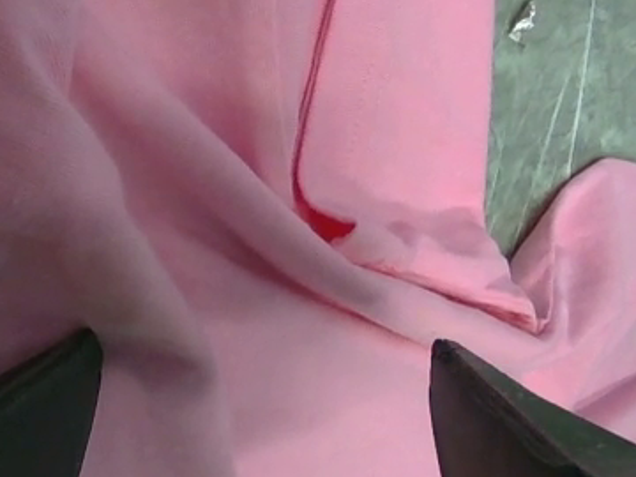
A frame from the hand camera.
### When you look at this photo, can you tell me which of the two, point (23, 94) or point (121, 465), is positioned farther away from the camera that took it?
point (121, 465)

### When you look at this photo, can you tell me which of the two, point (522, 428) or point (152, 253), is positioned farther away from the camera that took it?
point (152, 253)

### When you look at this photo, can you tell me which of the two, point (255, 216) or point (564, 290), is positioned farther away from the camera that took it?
point (564, 290)

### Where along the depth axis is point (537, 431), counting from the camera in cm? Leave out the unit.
9.3

